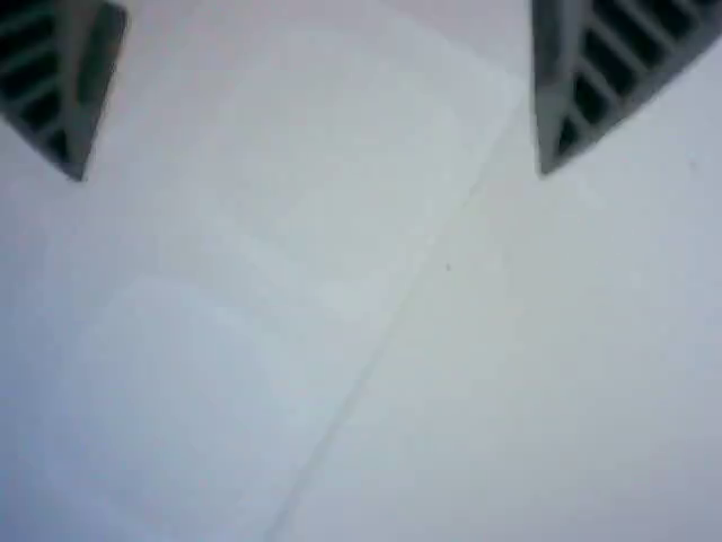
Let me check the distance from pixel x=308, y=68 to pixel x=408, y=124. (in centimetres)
5.6
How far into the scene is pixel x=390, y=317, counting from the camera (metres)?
0.250
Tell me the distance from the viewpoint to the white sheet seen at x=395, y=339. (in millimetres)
250
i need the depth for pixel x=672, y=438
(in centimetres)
24.7
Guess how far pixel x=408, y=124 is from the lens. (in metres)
0.249
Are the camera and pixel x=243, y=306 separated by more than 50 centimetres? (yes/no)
No
